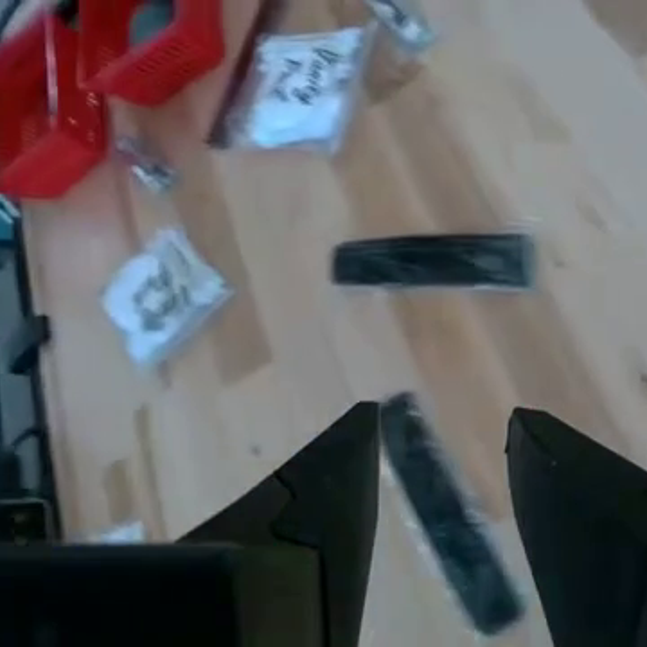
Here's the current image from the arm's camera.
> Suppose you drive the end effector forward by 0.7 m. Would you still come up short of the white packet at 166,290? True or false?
False.
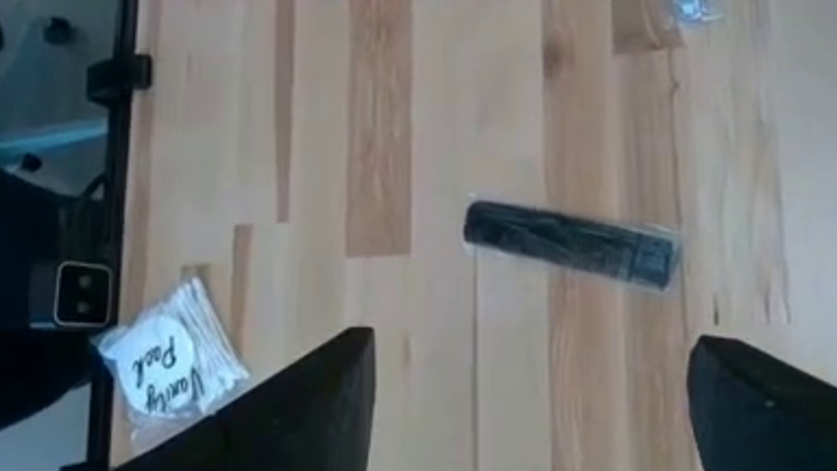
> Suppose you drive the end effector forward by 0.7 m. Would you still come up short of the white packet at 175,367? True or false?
False.
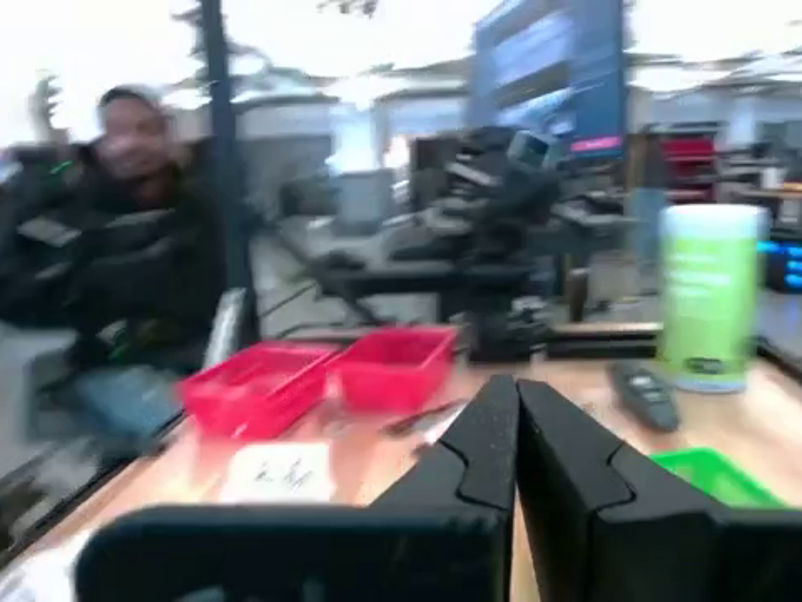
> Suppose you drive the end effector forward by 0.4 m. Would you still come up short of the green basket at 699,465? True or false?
False.
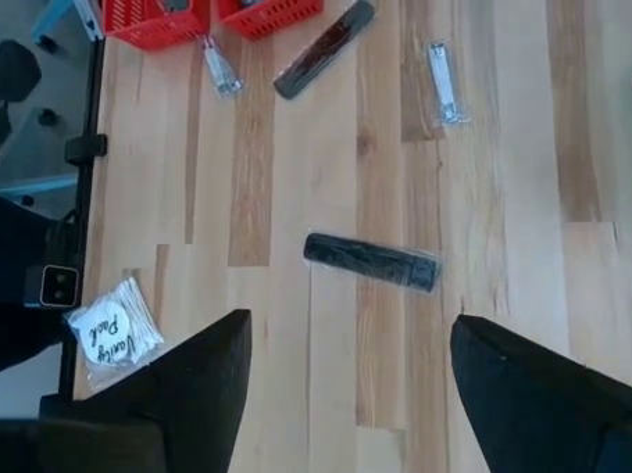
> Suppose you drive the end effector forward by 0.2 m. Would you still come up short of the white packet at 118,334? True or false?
True.
